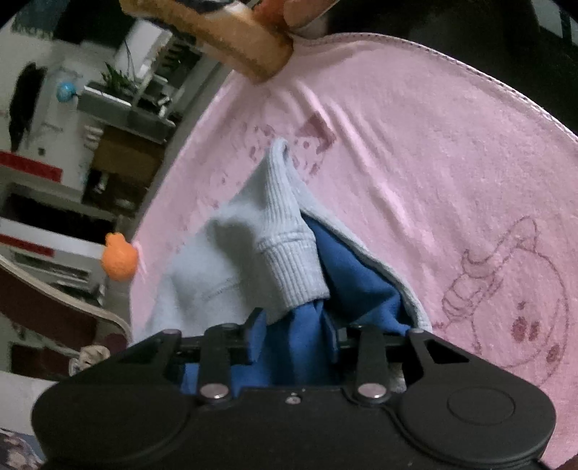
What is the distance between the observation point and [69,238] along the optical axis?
2.72 metres

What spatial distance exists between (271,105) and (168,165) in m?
1.91

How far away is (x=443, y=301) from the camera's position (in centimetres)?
12.7

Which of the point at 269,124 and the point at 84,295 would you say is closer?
the point at 269,124

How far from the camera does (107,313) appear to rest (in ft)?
1.77

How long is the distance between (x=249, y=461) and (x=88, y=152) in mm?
2841

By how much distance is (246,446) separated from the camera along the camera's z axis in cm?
3.9

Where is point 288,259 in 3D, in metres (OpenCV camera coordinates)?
(-0.003, 0.004, 0.140)

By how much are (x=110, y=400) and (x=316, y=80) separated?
0.30 meters

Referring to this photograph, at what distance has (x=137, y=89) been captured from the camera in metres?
1.59

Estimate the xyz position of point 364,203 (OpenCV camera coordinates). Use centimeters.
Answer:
(4.7, -3.2, 17.6)

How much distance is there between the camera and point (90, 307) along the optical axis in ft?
1.68

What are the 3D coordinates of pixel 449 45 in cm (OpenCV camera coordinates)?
(12.5, -16.6, 14.1)

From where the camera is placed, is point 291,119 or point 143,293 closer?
point 291,119

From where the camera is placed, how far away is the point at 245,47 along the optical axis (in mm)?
262

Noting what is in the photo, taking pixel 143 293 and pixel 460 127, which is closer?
pixel 460 127

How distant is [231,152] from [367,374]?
33.0 centimetres

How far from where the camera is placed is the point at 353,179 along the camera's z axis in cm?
18.6

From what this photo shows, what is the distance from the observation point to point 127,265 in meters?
0.53

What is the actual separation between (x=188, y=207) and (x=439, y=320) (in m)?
0.37

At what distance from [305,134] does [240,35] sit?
0.17m

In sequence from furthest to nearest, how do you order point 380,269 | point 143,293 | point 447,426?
point 143,293
point 380,269
point 447,426

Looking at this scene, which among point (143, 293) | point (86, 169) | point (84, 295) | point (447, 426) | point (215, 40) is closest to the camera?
point (447, 426)
